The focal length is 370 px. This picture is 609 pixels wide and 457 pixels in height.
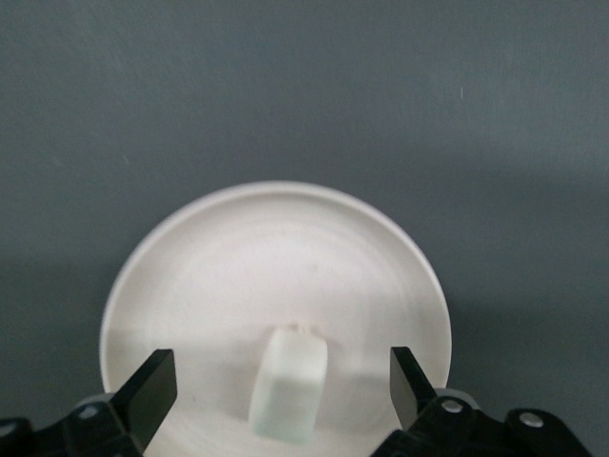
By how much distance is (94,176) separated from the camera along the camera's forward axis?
21.7cm

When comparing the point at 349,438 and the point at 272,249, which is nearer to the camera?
the point at 272,249

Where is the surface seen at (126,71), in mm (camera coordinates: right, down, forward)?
(-103, -92, 209)

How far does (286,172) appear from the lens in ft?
0.733

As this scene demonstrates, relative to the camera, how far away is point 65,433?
99 mm

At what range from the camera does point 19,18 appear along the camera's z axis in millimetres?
201

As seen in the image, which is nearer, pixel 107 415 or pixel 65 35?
pixel 107 415

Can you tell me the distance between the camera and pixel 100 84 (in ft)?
0.685

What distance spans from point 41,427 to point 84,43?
0.238 m

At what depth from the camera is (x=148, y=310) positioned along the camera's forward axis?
0.219 metres

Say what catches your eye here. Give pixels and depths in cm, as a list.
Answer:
- small white bun [288,384]: 21.1 cm
- round cream plate [239,247]: 22.5 cm

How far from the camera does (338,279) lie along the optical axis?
230 millimetres

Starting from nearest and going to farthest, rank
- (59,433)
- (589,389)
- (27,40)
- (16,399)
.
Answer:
(59,433), (27,40), (16,399), (589,389)

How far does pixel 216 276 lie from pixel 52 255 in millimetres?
100

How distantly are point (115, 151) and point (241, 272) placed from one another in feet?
0.337

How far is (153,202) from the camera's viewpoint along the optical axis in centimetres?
22.1

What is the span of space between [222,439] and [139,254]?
0.133 m

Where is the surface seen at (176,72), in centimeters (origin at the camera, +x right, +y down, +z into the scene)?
(-7.5, -9.2, 21.1)
